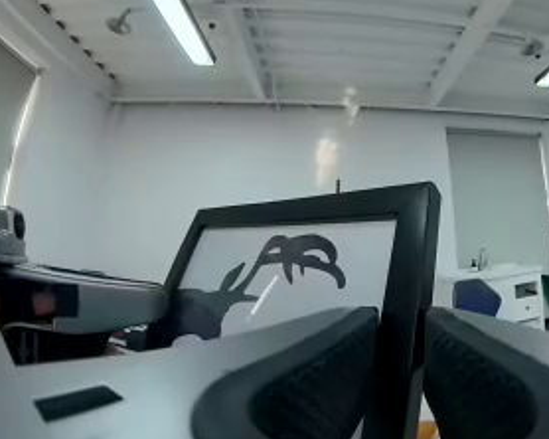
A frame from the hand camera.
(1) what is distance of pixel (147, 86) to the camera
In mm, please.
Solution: Roughly 3483 millimeters from the viewpoint.
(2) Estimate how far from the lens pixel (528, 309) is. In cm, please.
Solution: 209.0 centimeters.
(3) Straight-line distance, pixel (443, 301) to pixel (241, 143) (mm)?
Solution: Best guess: 2681 millimeters.
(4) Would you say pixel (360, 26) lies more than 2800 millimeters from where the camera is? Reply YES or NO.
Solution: NO
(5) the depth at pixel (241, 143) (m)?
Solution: 3.349 meters.
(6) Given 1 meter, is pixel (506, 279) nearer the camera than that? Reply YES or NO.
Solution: NO
